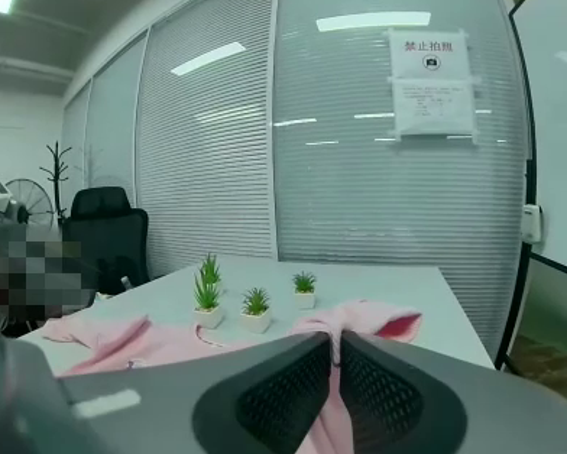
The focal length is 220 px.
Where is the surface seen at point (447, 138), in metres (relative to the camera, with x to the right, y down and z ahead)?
(0.600, -0.347, 0.638)

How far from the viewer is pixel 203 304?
490 millimetres

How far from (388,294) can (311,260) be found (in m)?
0.456

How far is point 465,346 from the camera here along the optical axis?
0.905ft

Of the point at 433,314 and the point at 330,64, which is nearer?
the point at 433,314

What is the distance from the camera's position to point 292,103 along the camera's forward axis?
35.11 inches

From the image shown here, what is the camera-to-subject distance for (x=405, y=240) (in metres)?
0.768

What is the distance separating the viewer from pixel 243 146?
3.354ft

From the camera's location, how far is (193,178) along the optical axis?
1.193 m

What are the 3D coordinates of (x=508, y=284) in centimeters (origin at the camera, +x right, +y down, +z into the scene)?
(91.0, 24.7, 58.7)

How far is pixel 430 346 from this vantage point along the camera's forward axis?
1.001 ft

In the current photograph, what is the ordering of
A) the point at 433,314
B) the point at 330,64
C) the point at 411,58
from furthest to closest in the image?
the point at 330,64, the point at 411,58, the point at 433,314

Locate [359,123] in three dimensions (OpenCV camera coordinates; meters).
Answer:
(0.286, -0.416, 0.783)

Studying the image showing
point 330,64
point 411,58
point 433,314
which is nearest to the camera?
point 433,314

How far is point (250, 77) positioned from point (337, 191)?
70.0 centimetres

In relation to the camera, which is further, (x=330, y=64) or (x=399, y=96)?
(x=330, y=64)

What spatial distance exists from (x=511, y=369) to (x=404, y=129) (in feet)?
3.368

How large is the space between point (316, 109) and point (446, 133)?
1.755 ft

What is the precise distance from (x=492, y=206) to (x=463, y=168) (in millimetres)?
193

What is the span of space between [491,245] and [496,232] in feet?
0.191

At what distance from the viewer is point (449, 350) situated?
0.918ft

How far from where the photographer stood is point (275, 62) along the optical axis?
0.896 metres
